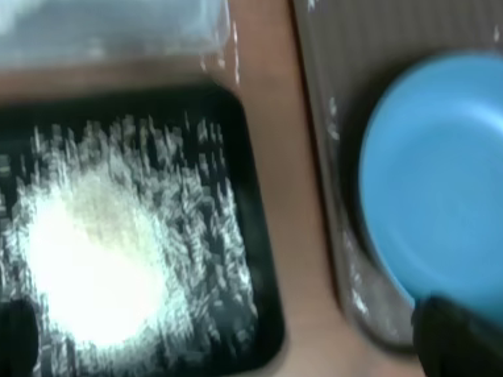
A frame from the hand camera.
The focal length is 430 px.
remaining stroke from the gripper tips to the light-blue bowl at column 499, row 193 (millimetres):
218
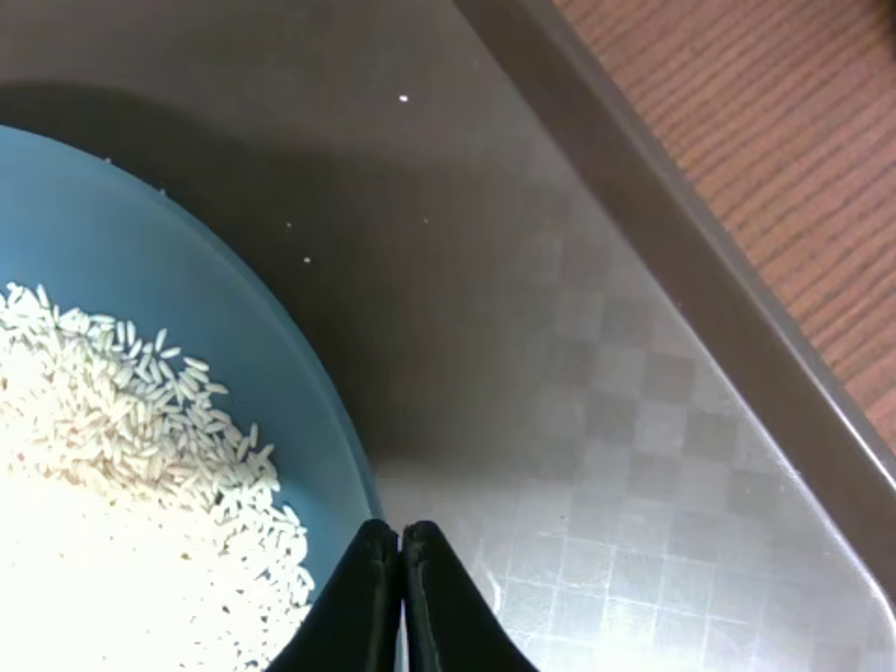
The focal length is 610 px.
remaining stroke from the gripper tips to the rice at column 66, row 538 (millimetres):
45
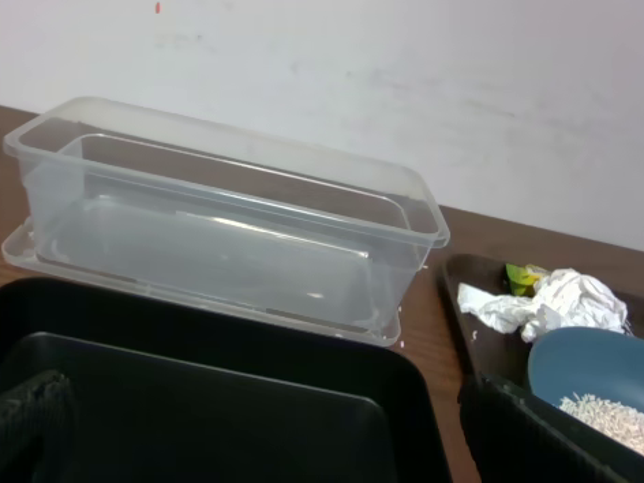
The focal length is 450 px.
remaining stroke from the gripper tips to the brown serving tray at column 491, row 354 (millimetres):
219
